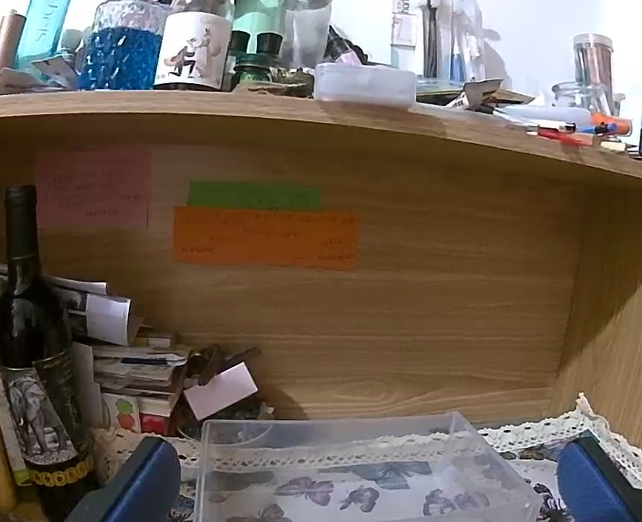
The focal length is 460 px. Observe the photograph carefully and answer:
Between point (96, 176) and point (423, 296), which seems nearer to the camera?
point (96, 176)

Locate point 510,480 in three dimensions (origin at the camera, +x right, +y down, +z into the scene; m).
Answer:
(0.154, 0.178, 0.319)

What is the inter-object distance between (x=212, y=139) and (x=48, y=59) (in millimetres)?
186

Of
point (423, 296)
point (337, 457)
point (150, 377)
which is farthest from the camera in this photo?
point (423, 296)

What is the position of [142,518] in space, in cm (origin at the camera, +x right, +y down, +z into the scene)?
(-3.9, 5.3, 8.0)

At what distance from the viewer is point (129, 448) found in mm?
388

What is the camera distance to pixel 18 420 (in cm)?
29.0

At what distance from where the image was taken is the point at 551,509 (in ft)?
1.199

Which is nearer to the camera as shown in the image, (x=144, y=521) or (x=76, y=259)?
(x=144, y=521)

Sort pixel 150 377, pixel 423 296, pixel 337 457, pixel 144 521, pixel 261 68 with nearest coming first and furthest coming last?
pixel 144 521, pixel 261 68, pixel 150 377, pixel 337 457, pixel 423 296

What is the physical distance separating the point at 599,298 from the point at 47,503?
2.171 feet

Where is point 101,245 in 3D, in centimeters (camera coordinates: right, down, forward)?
(-24.8, -2.2, 47.1)

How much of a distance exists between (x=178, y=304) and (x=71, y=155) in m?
0.212

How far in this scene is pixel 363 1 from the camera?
0.489 meters

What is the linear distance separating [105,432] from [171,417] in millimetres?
70

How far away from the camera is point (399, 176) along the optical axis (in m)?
0.512

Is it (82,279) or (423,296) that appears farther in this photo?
(423,296)

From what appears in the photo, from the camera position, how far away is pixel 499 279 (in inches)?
21.73

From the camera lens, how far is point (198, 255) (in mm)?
492

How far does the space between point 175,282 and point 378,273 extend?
0.763ft

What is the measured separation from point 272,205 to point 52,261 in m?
0.266

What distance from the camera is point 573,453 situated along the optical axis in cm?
8.8

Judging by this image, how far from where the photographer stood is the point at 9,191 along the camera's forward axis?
0.289 metres
